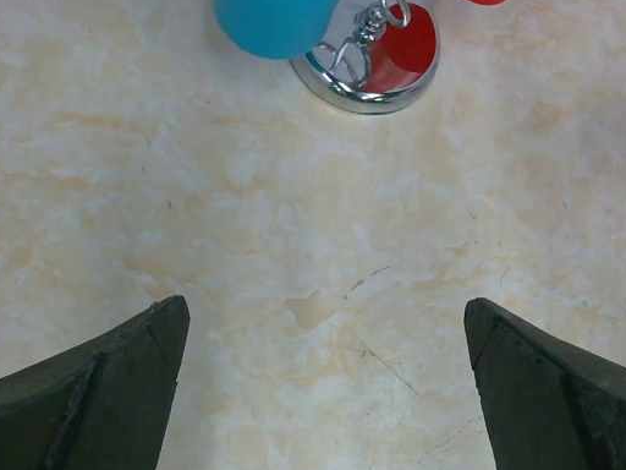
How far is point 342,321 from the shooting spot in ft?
1.26

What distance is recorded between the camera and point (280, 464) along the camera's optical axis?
1.145 feet

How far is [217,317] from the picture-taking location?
360 millimetres

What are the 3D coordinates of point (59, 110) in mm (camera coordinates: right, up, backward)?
(-190, 93, -363)

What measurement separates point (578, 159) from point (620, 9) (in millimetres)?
209

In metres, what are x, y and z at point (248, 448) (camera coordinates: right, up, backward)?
(-0.047, -0.157, -0.346)

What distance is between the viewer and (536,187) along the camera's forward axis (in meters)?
0.46

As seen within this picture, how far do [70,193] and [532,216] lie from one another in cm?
40.0

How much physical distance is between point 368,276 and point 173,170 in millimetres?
178

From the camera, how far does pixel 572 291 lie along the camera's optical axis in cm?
44.4

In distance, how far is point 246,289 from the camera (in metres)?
0.37

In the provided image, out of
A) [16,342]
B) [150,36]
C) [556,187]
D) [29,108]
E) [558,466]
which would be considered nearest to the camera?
[558,466]

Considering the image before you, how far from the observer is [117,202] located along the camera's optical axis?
360 mm

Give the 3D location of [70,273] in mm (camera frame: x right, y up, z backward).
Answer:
(-173, -28, -342)

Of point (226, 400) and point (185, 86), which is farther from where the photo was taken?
point (185, 86)

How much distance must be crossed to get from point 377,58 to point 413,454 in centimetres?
33.3

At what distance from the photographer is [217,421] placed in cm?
34.5

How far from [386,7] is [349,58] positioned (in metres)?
0.05

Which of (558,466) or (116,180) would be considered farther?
(116,180)

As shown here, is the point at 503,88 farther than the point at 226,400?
Yes

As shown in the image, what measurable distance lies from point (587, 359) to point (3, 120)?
1.299 ft

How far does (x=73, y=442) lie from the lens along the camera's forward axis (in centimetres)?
8.4

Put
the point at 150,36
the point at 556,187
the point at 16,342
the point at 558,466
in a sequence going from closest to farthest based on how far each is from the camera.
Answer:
the point at 558,466
the point at 16,342
the point at 150,36
the point at 556,187
